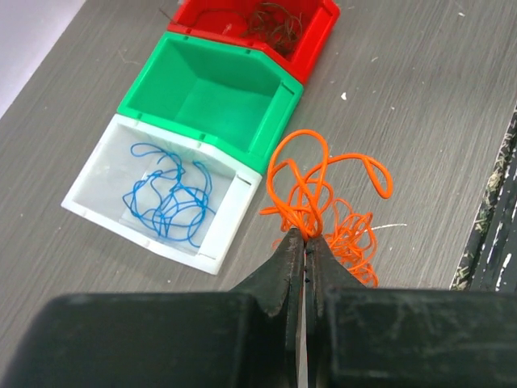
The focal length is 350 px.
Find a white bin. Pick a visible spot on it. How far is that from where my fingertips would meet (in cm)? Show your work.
Where the fingertips would meet: at (302, 238), depth ≈ 14.9 cm
White bin: at (115, 169), depth ≈ 41.2 cm
Forward = object depth − fingertip depth = 41.2 − 14.9 = 26.3 cm
Right of the fingertips ≈ -22.7 cm
Down from the fingertips ≈ -5.0 cm
Total distance = √(forward² + right² + down²) = √(26.3² + (-22.7)² + (-5.0)²) = 35.1 cm
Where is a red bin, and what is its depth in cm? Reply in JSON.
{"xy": [281, 27], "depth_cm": 47.7}
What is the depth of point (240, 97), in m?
0.468
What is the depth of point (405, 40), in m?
0.447
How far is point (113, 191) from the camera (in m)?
0.418
